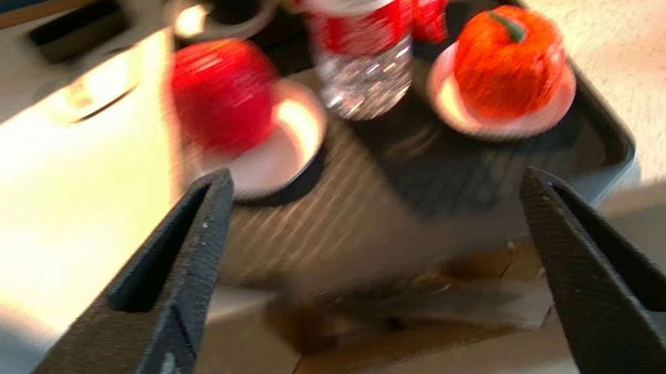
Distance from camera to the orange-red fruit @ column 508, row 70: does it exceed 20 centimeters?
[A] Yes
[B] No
[A] Yes
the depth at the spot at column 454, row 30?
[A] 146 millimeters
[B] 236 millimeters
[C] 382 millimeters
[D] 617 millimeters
[C] 382 millimeters
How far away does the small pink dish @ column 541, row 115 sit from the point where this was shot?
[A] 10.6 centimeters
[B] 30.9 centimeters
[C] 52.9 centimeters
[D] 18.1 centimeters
[B] 30.9 centimeters
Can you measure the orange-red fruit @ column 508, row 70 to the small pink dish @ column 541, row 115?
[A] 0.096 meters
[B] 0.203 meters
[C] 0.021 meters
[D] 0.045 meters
[D] 0.045 meters
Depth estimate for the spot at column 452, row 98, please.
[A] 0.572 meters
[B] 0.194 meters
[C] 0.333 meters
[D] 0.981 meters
[C] 0.333 meters
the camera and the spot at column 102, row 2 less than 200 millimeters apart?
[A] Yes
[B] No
[B] No
